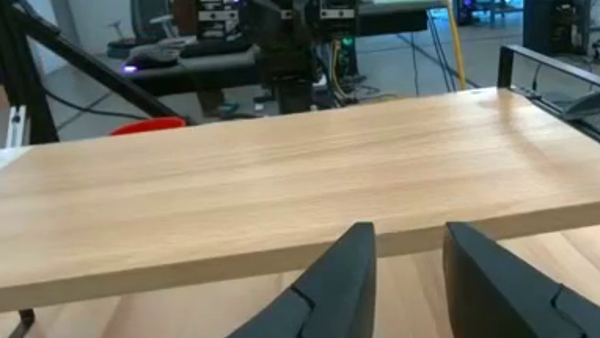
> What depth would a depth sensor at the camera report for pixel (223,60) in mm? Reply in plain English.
It's roughly 1190 millimetres from the lens.
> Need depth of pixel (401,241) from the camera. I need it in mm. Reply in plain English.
I'd say 200 millimetres.
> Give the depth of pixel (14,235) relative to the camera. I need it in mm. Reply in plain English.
Close to 248 millimetres.
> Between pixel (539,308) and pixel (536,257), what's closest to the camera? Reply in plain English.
Pixel (539,308) is the nearer one.
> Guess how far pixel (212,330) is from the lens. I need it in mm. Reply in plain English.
Roughly 406 millimetres from the viewpoint.
